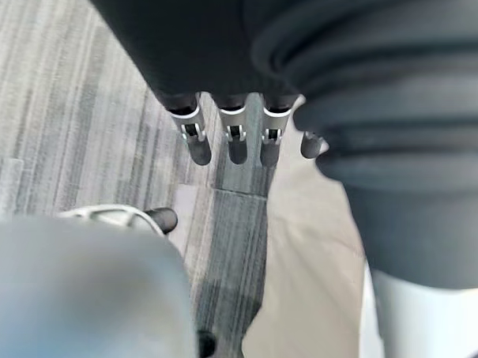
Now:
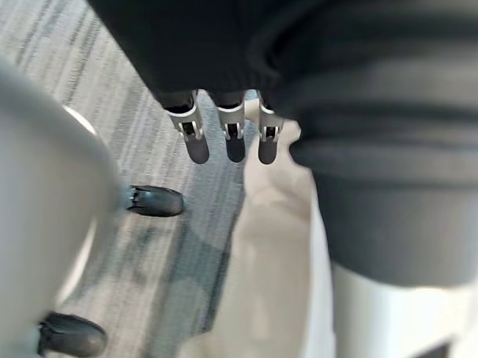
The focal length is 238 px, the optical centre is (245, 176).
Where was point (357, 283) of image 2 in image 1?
on the gripper
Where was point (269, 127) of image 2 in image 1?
on the gripper
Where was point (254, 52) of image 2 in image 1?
on the gripper
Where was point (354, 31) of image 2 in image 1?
on the gripper
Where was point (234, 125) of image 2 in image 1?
on the gripper
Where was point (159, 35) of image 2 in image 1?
on the gripper
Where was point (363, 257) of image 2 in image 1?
on the gripper
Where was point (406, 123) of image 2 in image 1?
on the gripper
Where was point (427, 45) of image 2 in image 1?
on the gripper
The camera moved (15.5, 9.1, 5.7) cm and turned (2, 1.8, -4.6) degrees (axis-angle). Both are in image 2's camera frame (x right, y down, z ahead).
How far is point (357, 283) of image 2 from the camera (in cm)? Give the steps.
Same point in image 1: it moves with the camera, so can't triangulate
Estimated depth ≈ 7.1 cm
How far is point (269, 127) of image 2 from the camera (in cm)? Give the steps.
Same point in image 1: it moves with the camera, so can't triangulate
Estimated depth ≈ 14.4 cm
